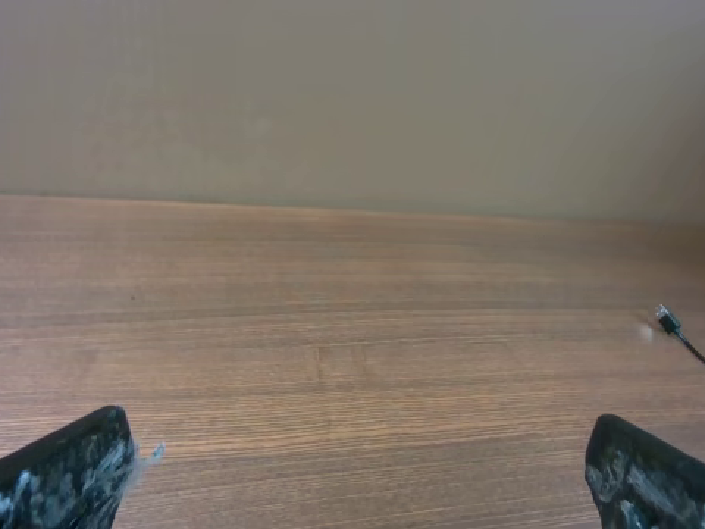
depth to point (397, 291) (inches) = 19.0
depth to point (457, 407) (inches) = 13.8
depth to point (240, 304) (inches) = 16.9
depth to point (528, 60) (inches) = 23.7
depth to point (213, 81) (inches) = 21.6
